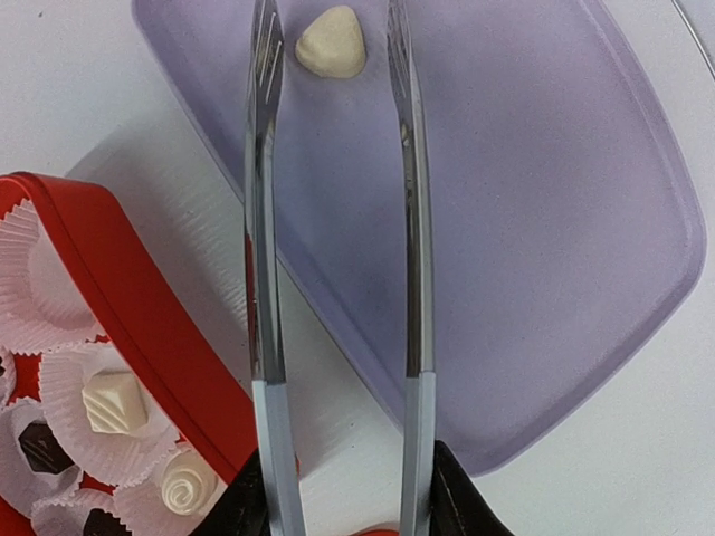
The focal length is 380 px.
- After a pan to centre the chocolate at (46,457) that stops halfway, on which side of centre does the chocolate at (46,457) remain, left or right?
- left
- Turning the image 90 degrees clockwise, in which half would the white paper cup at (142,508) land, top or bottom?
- top
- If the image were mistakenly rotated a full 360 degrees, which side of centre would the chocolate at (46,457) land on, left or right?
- left
